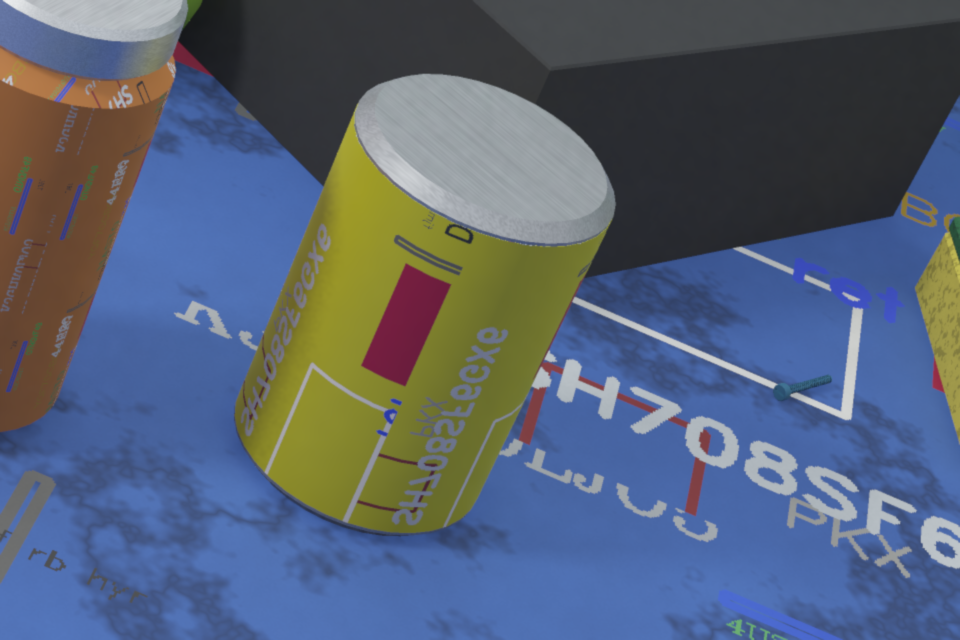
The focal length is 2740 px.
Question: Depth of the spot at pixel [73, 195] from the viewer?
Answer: 681 millimetres

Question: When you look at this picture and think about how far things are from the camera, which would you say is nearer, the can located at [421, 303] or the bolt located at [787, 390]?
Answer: The can

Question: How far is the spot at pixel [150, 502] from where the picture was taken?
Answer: 733 millimetres

